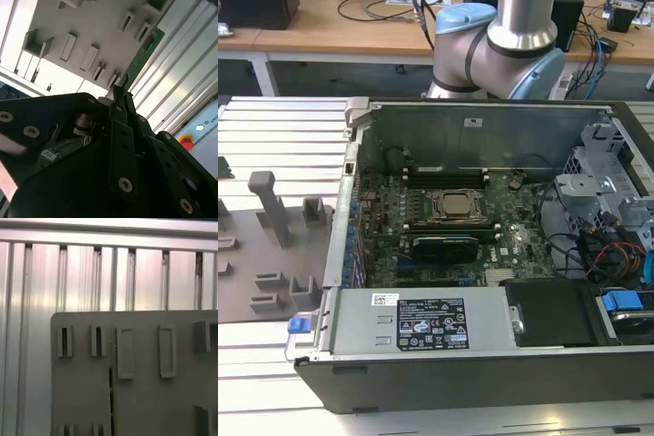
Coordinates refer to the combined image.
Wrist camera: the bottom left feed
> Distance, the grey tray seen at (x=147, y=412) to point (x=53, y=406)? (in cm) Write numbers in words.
ten centimetres
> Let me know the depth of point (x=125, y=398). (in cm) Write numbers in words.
thirty-eight centimetres
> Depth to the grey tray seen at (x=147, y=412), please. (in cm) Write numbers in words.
thirty-eight centimetres
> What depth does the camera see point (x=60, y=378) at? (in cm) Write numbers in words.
thirty-eight centimetres
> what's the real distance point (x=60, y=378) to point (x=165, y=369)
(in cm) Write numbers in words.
twelve centimetres
